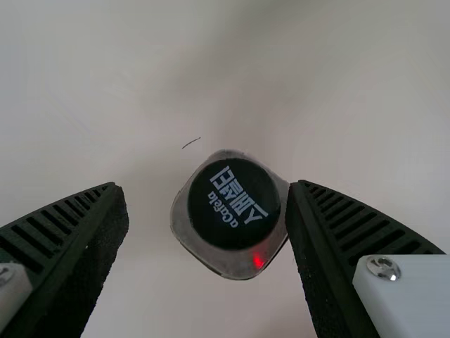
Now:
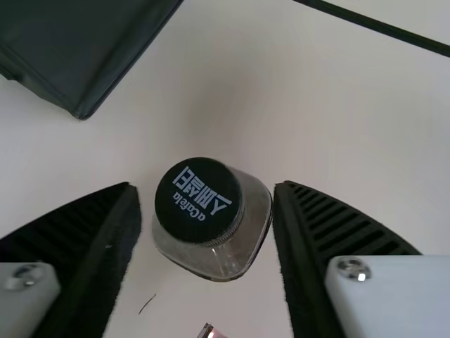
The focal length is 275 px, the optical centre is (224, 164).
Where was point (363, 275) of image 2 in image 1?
on the gripper
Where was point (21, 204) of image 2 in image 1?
[101, 33]
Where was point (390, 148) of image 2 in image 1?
[449, 77]
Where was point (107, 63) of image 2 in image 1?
out of view
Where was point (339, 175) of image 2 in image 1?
[393, 87]
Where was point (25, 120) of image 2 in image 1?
out of view
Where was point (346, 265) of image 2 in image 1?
on the gripper
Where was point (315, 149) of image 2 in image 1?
[377, 59]
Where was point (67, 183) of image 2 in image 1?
[145, 27]
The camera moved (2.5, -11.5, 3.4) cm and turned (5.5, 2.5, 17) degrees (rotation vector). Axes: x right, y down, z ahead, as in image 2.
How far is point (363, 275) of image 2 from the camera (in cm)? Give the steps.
Same point in image 1: it moves with the camera, so can't triangulate
Estimated depth ~ 6.5 cm
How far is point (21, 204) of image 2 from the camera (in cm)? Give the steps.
Same point in image 1: (101, 33)
Lens distortion: small
Without the rotation = (101, 33) rotated by (-5.5, -2.5, -17) degrees = (62, 103)
Parallax in y = 103 - 204 = -101 px
Pixels from centre = 103 - 164 = -61 px
Depth = (focal length * move down - pixels from centre * move ahead) / parallax = (275 * (-11.5) - (-61) * 3.4) / (-101) = (-3162.5 - (-207.4)) / (-101) = -2955.1 / (-101) = 29.3 cm
